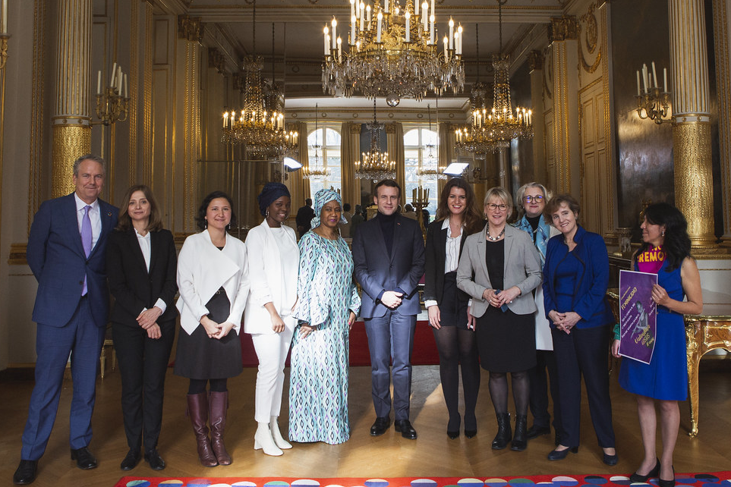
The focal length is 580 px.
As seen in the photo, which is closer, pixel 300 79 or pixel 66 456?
pixel 66 456

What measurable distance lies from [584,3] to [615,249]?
13.4 ft

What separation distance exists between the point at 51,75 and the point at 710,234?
6617 millimetres

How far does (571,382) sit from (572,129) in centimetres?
754

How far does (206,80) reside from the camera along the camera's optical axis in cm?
1145

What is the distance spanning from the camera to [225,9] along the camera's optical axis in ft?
32.7

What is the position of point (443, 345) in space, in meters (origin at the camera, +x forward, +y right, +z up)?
(3.68, 0.50, -0.65)

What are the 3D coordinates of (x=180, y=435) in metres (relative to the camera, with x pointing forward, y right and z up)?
(3.81, -1.22, -1.26)

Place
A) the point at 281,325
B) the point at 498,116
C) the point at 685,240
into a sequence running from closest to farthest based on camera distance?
1. the point at 685,240
2. the point at 281,325
3. the point at 498,116

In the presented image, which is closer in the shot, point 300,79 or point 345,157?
point 300,79

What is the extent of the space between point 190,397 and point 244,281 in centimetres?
72

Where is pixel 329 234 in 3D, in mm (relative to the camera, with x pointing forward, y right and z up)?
(3642, -226, 60)

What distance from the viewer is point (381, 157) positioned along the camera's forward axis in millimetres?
16086

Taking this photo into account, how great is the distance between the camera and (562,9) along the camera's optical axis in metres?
10.0

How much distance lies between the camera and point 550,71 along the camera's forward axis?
11.1 meters

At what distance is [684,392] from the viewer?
288cm

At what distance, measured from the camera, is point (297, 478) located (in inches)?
122

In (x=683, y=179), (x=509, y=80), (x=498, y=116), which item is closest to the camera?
(x=683, y=179)

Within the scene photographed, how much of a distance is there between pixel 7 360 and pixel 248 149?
5.53 meters

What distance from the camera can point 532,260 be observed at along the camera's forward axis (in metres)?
3.46

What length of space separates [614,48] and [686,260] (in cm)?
632

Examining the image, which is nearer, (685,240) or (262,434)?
(685,240)

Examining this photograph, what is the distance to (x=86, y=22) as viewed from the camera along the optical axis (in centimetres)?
535
